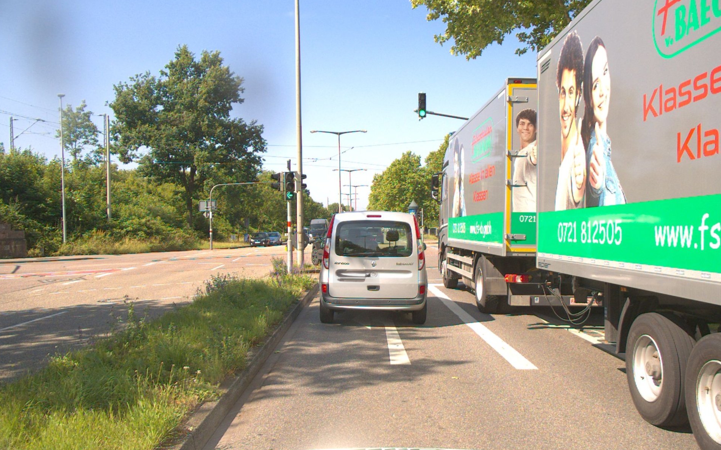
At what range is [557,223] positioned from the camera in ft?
23.3

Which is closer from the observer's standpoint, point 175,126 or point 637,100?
point 637,100

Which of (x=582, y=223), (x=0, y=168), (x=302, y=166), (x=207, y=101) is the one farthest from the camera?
(x=207, y=101)

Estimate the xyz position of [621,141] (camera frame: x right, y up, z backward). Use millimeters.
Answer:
(2313, 701, -5398)

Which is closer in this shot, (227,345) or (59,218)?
(227,345)

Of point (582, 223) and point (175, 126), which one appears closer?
point (582, 223)

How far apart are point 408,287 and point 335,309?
1.15 metres

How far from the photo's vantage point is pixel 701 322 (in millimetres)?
4564

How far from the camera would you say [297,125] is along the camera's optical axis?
21.4m

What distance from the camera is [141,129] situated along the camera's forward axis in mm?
65283

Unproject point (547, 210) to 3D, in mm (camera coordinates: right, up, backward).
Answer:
(2285, 171, -7459)

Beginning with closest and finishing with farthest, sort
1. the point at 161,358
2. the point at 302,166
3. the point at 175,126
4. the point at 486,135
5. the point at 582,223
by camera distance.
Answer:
the point at 161,358
the point at 582,223
the point at 486,135
the point at 302,166
the point at 175,126

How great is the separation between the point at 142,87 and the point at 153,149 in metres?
11.6

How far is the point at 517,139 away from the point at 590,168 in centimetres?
327

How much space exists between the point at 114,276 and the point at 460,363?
63.4 ft

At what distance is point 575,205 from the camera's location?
21.5ft

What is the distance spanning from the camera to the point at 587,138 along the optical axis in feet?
20.5

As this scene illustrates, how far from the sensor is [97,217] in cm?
4516

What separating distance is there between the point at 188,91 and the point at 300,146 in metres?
50.0

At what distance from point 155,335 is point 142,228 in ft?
140

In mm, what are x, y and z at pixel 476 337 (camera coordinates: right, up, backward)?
(1652, -1532, -8693)

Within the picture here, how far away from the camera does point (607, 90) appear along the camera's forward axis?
18.5 feet

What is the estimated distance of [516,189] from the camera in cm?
920
